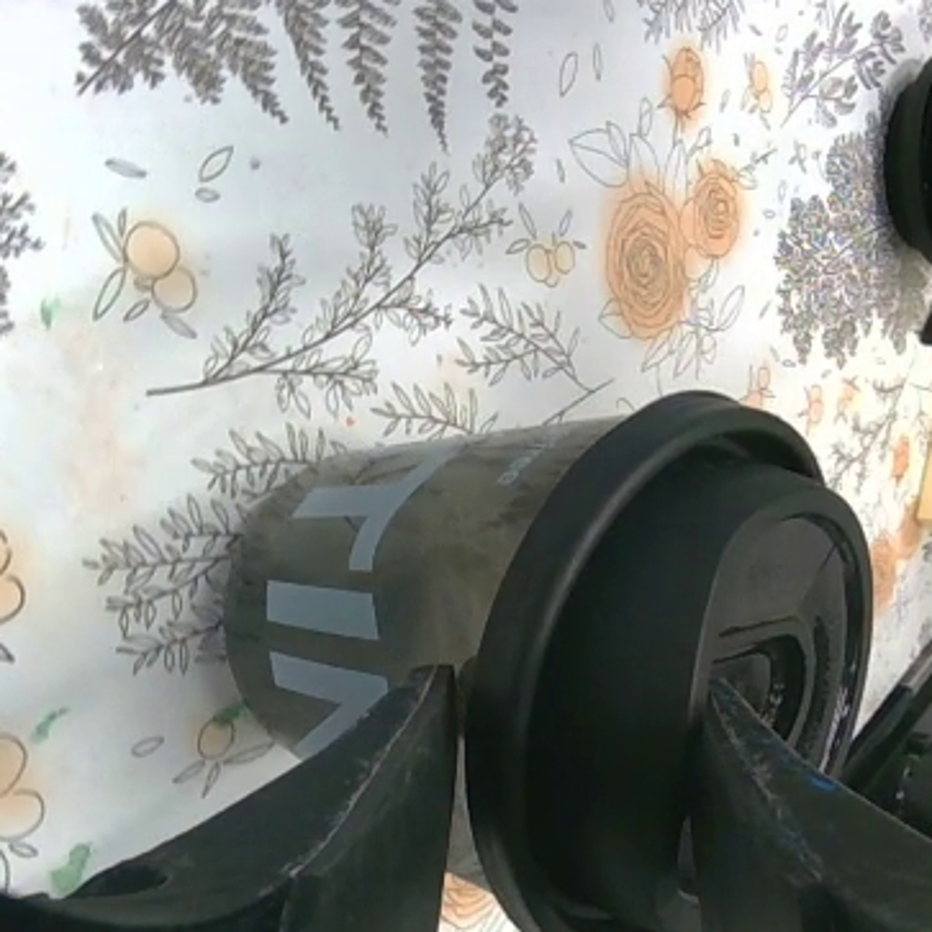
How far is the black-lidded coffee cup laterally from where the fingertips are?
Right 0.2 inches.
